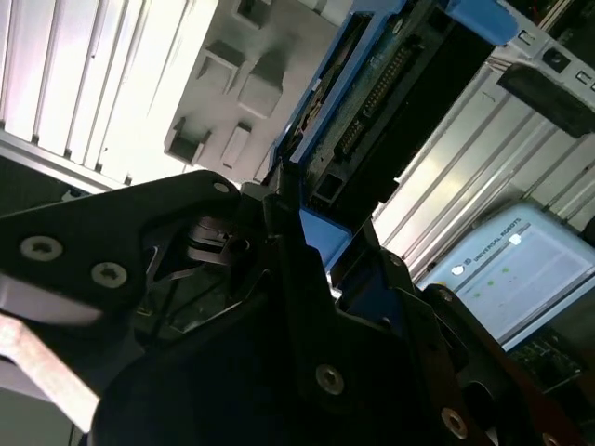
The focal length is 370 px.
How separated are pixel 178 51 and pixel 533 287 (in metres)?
0.580

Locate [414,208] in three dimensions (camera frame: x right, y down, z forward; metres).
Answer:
(0.164, -0.018, 0.511)

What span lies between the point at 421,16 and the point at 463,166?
41.7 cm

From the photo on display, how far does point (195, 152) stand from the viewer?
422 millimetres

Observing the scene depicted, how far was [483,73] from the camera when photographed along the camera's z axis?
41.6 cm

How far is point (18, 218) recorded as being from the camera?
0.225ft

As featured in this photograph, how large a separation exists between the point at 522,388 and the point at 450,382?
0.027 metres

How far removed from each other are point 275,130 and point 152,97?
15.0 centimetres

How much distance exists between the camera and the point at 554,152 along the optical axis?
466 millimetres

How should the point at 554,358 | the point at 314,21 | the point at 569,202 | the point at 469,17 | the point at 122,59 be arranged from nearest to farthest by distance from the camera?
the point at 469,17
the point at 314,21
the point at 122,59
the point at 569,202
the point at 554,358

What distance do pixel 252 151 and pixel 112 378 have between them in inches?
16.21

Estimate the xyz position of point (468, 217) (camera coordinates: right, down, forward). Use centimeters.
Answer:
(24.3, -0.5, 51.8)

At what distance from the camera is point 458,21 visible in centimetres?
10.0

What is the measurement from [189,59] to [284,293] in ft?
1.327

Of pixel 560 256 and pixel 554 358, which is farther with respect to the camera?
pixel 554 358

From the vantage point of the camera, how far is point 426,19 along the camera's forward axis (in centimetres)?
10.3

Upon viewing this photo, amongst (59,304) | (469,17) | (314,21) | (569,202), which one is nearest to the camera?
(59,304)

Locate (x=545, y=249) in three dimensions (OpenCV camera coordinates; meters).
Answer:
(0.346, 0.039, 0.506)

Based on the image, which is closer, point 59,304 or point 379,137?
point 59,304

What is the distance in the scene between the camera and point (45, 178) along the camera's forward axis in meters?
1.391

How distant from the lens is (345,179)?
0.124 m

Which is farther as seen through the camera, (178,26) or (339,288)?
(178,26)

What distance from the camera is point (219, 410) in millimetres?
58
